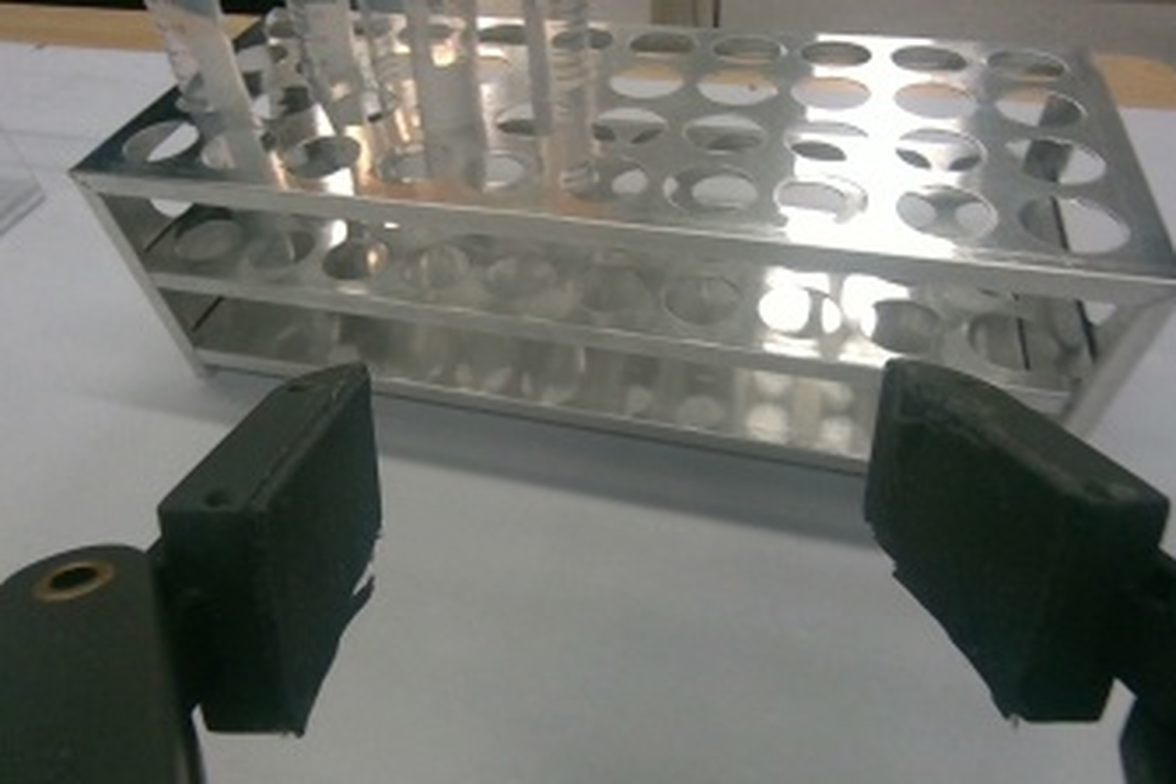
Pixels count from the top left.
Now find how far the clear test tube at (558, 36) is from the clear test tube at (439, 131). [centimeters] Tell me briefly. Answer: The distance is about 4.4 centimeters.
